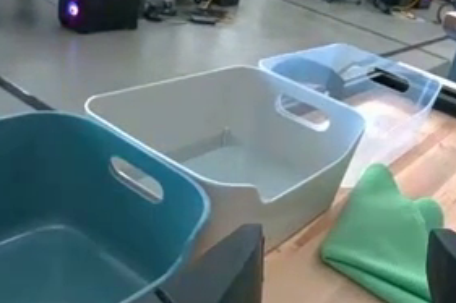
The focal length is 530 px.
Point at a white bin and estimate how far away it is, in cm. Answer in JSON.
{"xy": [265, 149], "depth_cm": 49.7}
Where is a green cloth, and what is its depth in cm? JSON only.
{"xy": [377, 243], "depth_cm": 39.8}
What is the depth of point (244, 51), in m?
3.87
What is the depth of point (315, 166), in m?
0.47
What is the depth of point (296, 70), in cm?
60.4
